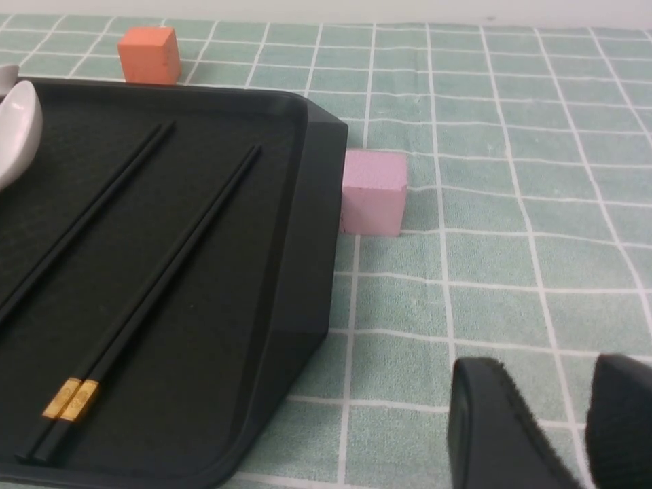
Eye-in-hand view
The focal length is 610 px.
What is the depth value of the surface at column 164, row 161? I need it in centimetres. 42.9 centimetres
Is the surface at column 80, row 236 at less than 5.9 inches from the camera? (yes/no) No
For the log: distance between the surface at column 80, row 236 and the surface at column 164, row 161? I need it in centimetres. 8.6 centimetres
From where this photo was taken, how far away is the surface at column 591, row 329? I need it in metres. 0.316 metres
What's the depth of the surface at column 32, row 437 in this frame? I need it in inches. 10.4 inches
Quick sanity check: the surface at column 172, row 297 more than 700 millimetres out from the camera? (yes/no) No
